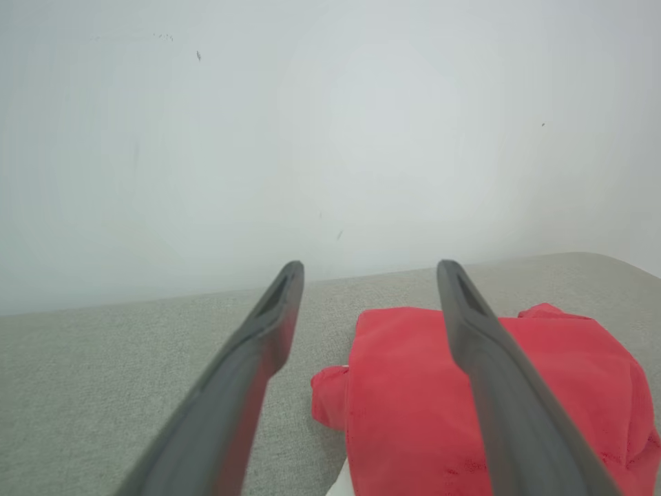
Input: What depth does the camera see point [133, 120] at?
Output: 43.1 cm
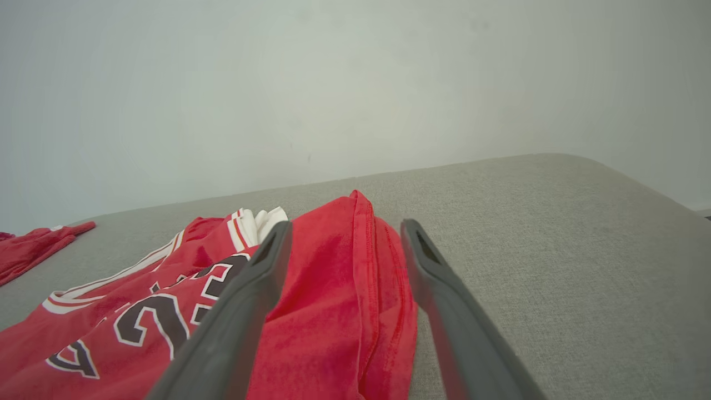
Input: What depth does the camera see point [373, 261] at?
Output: 23.0 cm
